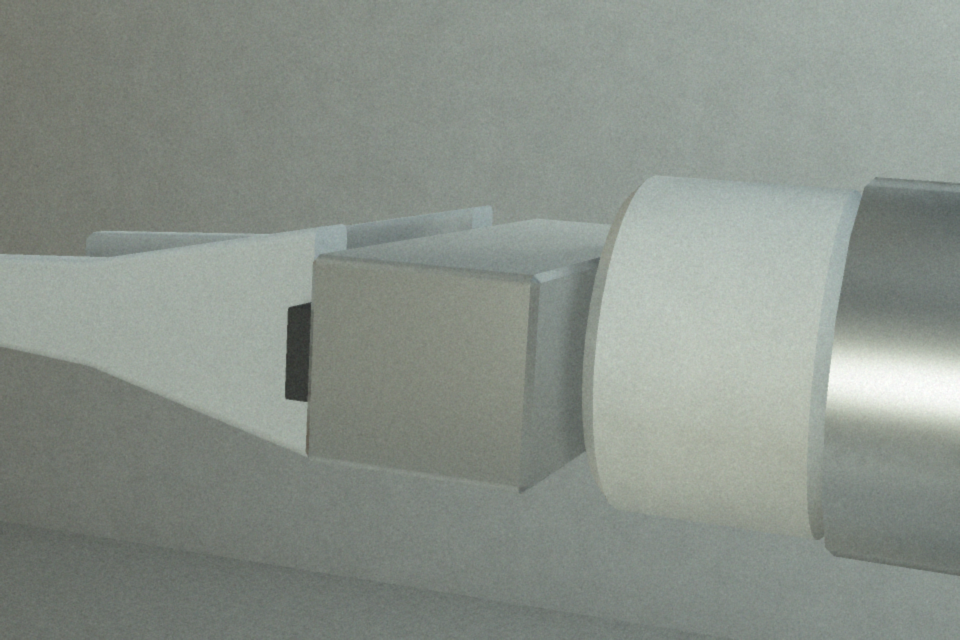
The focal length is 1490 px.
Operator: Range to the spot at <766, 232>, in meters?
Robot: about 0.262 m
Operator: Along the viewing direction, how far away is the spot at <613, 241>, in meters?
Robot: about 0.269 m
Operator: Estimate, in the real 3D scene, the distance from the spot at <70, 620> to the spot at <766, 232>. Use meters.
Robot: about 2.513 m
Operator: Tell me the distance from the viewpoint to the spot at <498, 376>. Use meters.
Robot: about 0.243 m
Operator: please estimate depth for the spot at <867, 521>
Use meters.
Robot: about 0.255 m
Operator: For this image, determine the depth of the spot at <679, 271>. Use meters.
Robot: about 0.261 m
